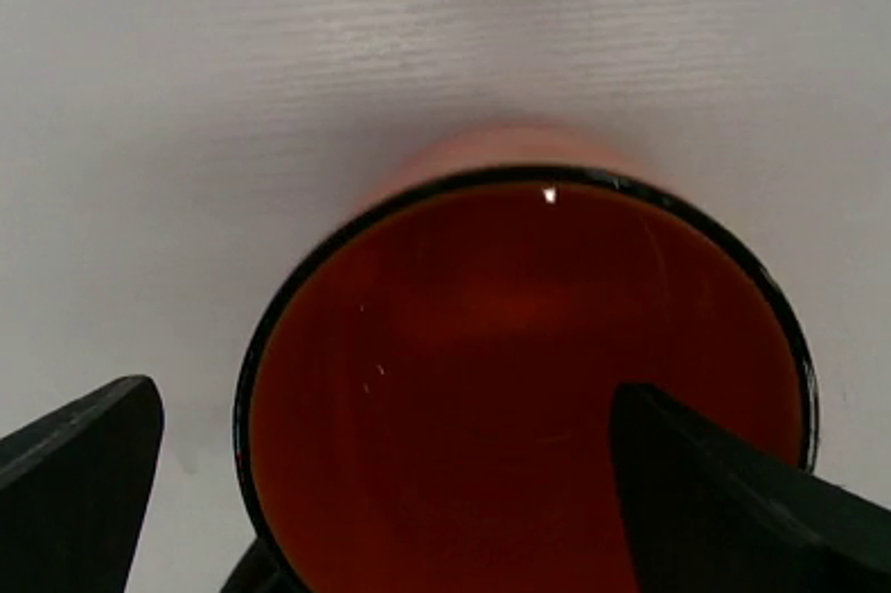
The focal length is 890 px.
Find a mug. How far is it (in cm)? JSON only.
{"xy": [459, 271], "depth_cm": 19.9}
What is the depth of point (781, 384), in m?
0.132
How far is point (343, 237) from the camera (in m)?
0.131
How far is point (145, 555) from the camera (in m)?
0.248
